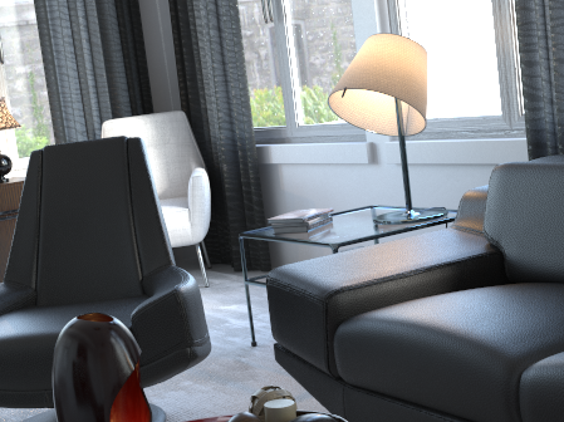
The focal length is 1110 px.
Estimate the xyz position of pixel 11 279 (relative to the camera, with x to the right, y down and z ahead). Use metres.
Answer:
(-0.83, 0.21, 3.37)

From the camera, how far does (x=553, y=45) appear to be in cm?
361

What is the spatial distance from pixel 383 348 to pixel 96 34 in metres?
3.52

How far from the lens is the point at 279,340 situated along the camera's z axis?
118 inches

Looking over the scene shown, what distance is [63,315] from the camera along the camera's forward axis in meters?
3.02

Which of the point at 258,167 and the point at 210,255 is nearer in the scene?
the point at 258,167

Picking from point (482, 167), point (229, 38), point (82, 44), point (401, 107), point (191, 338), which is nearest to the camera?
point (191, 338)

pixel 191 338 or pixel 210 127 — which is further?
pixel 210 127

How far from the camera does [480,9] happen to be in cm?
412

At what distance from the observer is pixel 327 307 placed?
2.78 m

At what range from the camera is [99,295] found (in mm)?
3363

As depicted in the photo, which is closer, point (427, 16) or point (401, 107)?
point (401, 107)

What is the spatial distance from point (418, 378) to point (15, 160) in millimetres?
3578

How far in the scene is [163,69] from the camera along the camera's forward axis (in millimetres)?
6023

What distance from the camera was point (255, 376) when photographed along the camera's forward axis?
355cm

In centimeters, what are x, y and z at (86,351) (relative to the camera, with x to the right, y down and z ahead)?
(-30, 21, 167)

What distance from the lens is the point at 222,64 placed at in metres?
5.38

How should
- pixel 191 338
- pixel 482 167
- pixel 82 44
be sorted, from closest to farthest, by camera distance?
pixel 191 338
pixel 482 167
pixel 82 44

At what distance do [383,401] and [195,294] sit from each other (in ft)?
1.90

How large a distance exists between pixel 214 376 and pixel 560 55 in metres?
1.48

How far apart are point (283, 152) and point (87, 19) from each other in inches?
50.9

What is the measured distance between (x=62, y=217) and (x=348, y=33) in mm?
1855

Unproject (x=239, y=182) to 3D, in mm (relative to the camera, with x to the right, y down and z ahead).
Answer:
(-210, -137, 5443)
